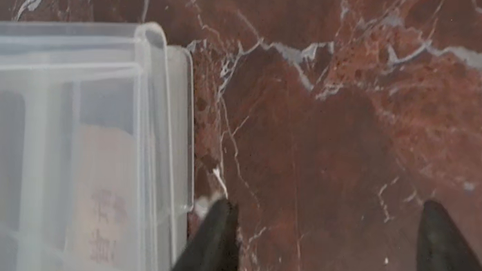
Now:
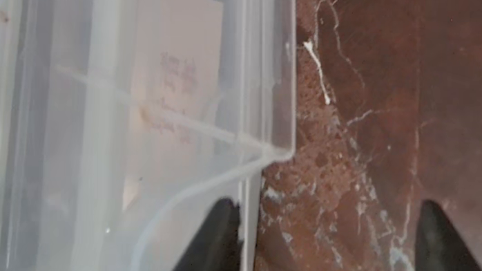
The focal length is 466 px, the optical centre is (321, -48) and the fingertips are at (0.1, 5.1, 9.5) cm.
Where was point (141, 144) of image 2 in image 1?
out of view
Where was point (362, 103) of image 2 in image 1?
[258, 221]
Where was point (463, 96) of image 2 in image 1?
[326, 211]
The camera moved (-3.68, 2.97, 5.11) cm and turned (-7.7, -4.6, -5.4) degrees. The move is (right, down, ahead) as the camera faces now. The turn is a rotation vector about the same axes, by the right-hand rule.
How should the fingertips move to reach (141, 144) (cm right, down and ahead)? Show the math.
In image 1: out of view, so can't triangulate
Depth ≈ 15.4 cm
Right of the camera ≈ -5.9 cm
Down from the camera ≈ 5.9 cm
Offset = (right, down, depth) - fingertips = (-5.9, 5.9, 15.4) - (0.1, 5.1, 9.5) = (-6.0, 0.8, 5.9) cm
Would closing now pinch that exact spot? no
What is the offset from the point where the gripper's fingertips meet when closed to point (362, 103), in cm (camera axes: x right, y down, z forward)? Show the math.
In image 1: (258, 221)
Lens distortion: small
With the camera's turn undone = (258, 221) rotated by (7.7, 4.6, 5.4) degrees = (278, 136)
Parallax in x = 278 - 362 = -84 px
Pixels from centre = 278 - 321 = -43 px
Depth = (focal length · move right - pixels from centre · move ahead) / parallax = (466 · (-3.68) - (-43) · 5.11) / (-84) = (-1714.88 - (-219.73)) / (-84) = -1495.15 / (-84) = 17.8 cm
Right of the camera ≈ 1.5 cm
Down from the camera ≈ 5.3 cm
Offset = (right, down, depth) - fingertips = (1.5, 5.3, 17.8) - (0.1, 5.1, 9.5) = (1.4, 0.2, 8.3) cm
Would closing now pinch that exact spot? no
